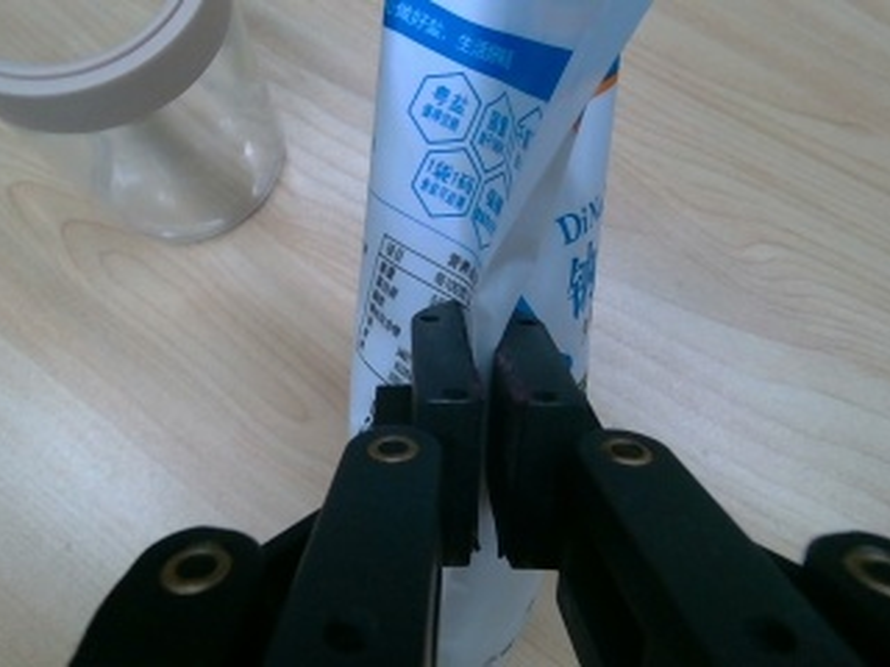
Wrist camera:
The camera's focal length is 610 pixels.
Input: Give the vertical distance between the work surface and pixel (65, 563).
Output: 0.0 cm.
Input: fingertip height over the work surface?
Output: 10.7 cm.
